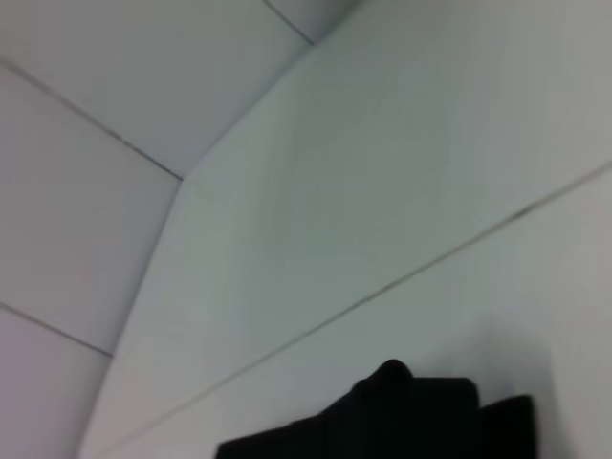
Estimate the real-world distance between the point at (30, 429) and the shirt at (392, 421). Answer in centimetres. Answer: 72.6
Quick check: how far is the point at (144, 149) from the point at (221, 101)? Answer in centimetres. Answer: 20.7
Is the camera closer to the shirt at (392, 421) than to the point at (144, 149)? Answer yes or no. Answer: yes
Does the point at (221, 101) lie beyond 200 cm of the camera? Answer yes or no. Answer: no
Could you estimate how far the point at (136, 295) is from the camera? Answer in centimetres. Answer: 102.7
